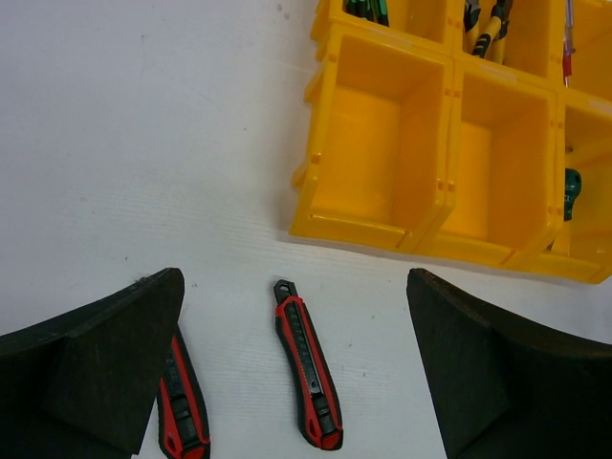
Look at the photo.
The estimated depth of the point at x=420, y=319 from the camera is 5 inches.
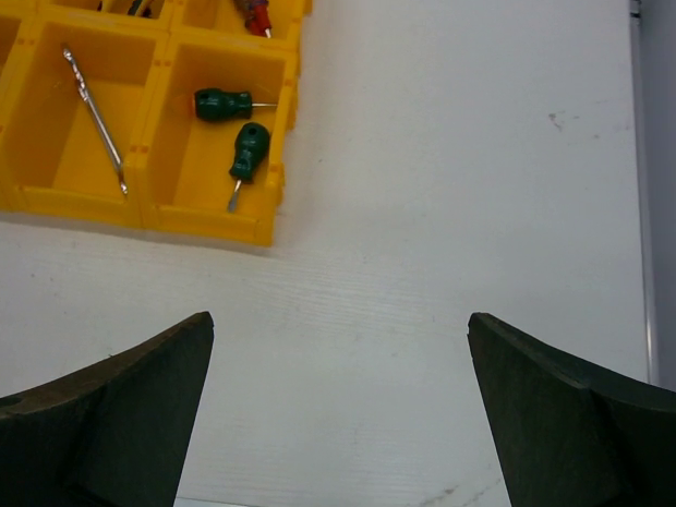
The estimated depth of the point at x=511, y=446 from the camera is 4 inches.
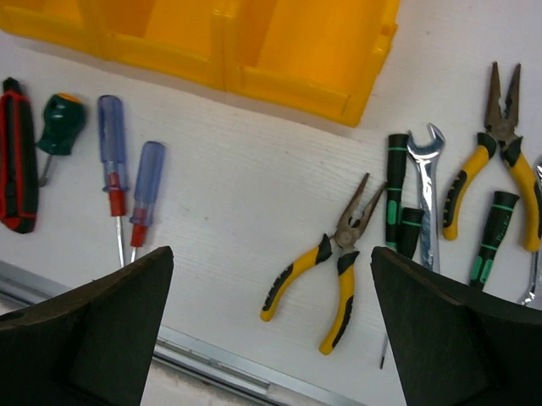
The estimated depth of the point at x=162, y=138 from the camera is 13 inches.
